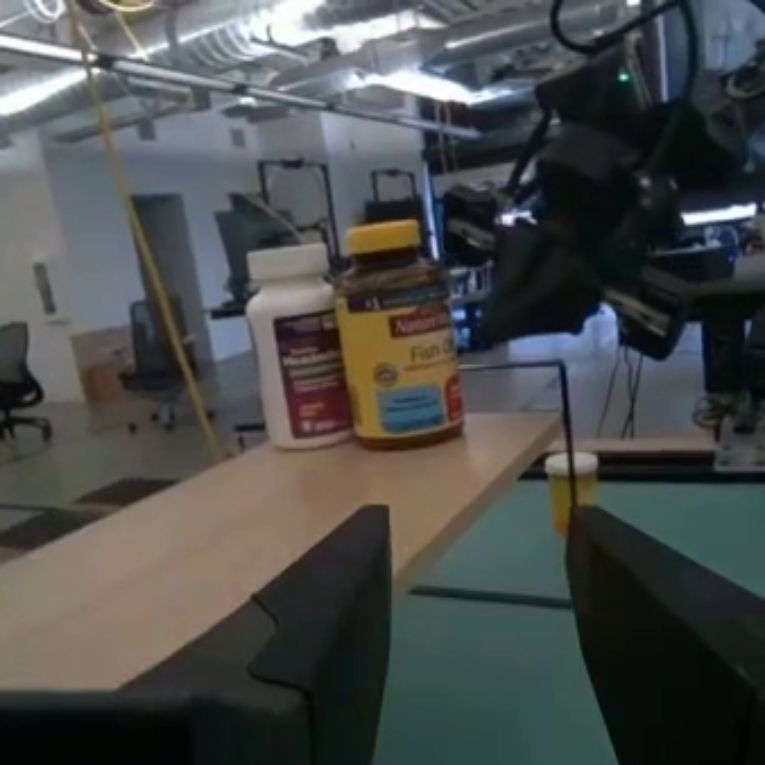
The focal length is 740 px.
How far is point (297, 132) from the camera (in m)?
5.05
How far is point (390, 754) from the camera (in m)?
0.40
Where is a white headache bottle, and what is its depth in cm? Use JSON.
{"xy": [295, 302], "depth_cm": 46.6}
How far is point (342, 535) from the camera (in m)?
0.10
